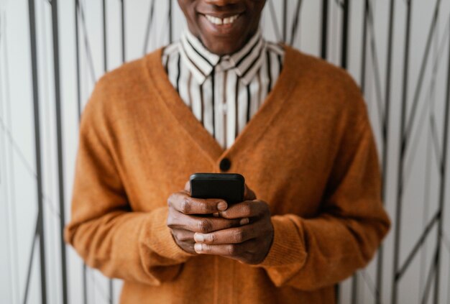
**Question:** How much more remote from the camera is the spot at pixel x=189, y=160 than the black phone located at x=218, y=186 in mm?
**Answer:** 143 mm

**Question:** Straight-line distance, the black phone located at x=218, y=186 to the shirt collar located at x=211, y=60 in mm?
**Answer:** 247 mm

**Question:** What is the depth value of the shirt collar in mm?
**Answer:** 1111 mm

**Question:** What's the z-distance of the spot at pixel x=213, y=88 from the camera in mm?
**Answer:** 1124 mm

**Question:** Can you measure the spot at pixel x=213, y=88 to the spot at pixel x=217, y=119 in mm?
**Answer:** 51 mm

